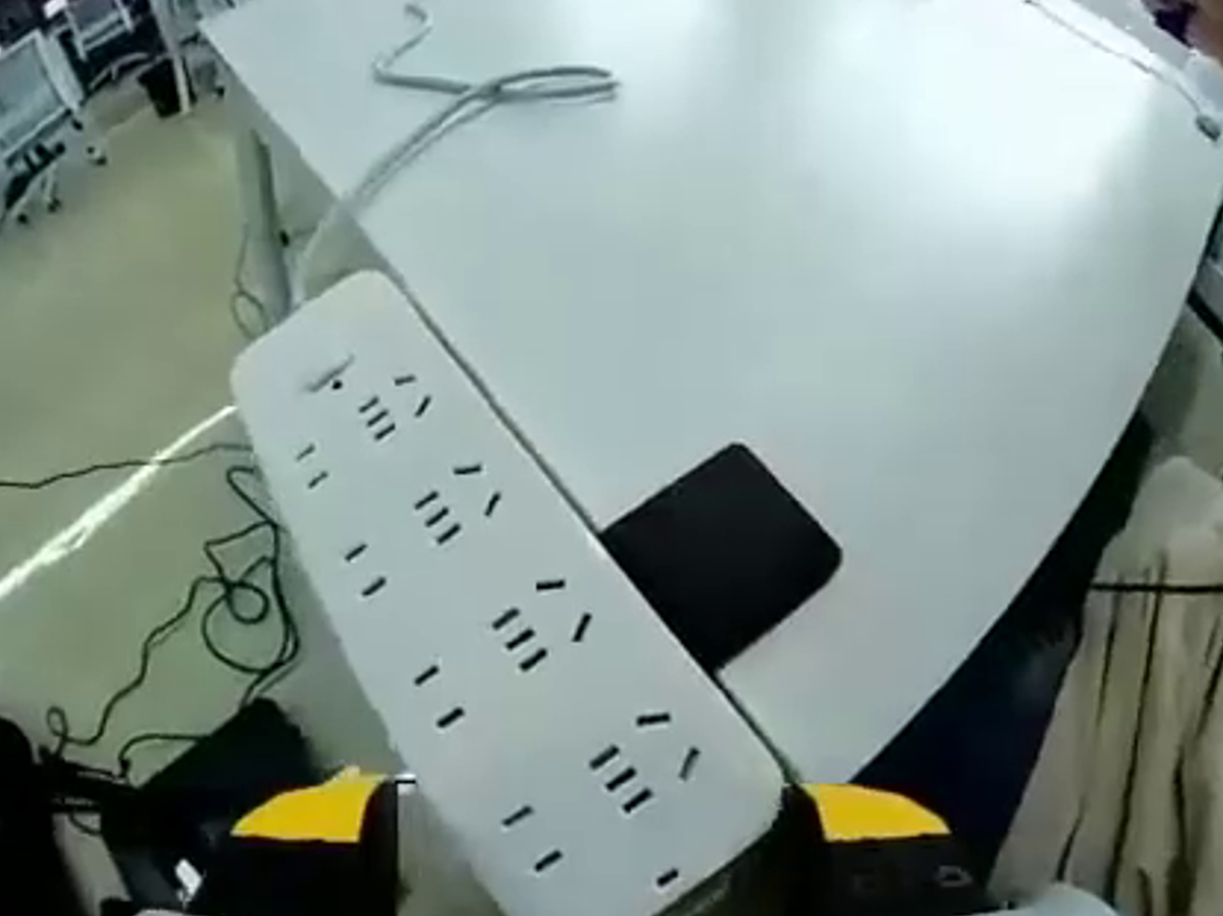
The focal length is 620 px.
the white power strip seen at (590, 773) est. width	72 millimeters
